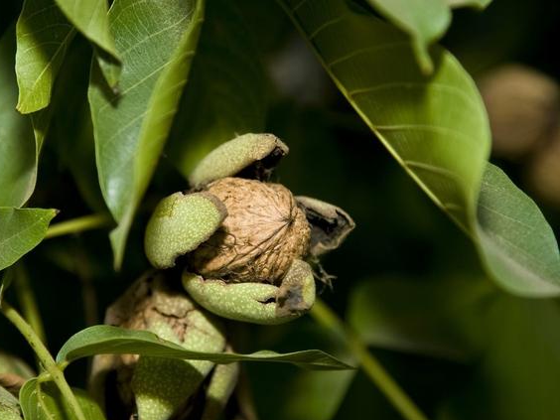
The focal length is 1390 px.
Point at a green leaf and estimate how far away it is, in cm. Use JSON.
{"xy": [176, 351], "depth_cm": 40.8}
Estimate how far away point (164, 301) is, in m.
0.45
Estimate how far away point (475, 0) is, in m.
0.40
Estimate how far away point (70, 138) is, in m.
0.50
